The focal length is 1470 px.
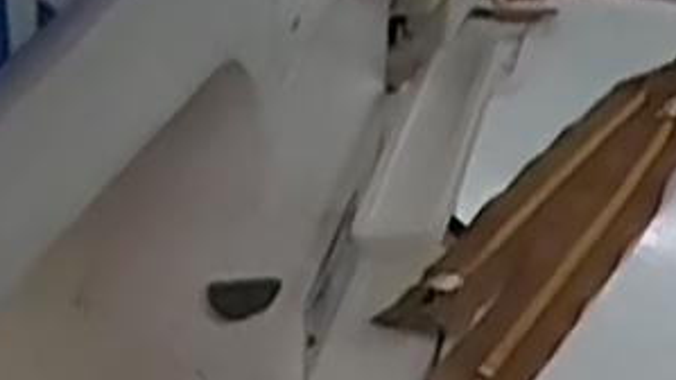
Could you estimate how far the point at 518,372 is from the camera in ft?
1.422

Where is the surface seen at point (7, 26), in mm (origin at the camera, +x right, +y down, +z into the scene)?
(-45, -22, 206)

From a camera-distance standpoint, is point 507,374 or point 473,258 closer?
point 507,374

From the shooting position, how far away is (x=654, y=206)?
0.503 metres

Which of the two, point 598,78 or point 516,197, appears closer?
point 516,197

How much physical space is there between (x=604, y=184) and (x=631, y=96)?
6.7 centimetres

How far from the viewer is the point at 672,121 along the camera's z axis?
21.15 inches

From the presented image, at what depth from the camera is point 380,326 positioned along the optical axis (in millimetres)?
452

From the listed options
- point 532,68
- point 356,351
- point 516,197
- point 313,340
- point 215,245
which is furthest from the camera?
point 532,68

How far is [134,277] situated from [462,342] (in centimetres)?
12.9

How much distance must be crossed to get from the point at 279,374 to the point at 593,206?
161 mm

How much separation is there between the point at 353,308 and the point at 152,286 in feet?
0.389

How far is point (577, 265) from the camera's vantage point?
1.556 feet

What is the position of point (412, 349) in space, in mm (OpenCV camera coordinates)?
(22, 48, 438)

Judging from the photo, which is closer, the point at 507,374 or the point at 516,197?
the point at 507,374

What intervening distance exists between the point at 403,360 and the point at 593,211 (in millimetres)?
102

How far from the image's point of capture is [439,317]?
0.445 meters

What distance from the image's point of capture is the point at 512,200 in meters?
0.502

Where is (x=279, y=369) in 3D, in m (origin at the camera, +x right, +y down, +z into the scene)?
(-0.015, 0.046, 0.378)

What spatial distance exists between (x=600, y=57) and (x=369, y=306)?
0.692 ft

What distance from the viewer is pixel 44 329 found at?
0.352 meters

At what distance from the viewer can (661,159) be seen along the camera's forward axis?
1.717 ft

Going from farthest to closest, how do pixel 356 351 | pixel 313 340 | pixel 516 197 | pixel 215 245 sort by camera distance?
pixel 516 197 → pixel 356 351 → pixel 313 340 → pixel 215 245
